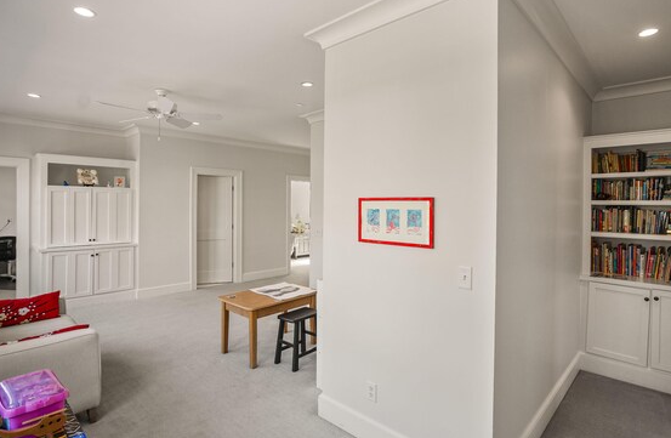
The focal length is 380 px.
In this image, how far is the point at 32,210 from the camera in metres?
5.55

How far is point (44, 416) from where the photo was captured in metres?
1.49

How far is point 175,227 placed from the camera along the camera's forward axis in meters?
6.46

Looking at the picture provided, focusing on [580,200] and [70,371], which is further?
[580,200]

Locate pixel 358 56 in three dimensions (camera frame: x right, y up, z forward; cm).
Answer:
(15, 105, 244)

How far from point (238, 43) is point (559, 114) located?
8.17 ft

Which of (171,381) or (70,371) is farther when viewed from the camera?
(171,381)

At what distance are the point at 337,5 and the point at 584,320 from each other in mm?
3352

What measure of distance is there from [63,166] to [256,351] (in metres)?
4.76

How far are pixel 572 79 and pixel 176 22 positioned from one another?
3080 mm

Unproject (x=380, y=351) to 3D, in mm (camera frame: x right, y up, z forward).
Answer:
(278, -809, 2306)

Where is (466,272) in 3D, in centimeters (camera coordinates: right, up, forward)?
(67, -27, 190)

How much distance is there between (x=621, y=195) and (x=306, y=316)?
3.10 metres

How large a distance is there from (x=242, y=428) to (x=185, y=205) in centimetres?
474

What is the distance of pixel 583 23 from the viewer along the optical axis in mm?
2435

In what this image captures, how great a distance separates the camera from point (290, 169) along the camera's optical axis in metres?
8.07

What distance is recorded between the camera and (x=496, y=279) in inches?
71.1

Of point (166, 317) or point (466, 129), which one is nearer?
point (466, 129)

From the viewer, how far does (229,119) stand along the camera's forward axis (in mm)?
5568

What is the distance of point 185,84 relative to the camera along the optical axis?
3.98 metres

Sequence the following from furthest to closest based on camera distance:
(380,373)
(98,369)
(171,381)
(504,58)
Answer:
(171,381) > (98,369) > (380,373) > (504,58)

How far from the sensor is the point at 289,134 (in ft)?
21.5

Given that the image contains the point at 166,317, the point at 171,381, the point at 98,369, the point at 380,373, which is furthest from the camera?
the point at 166,317
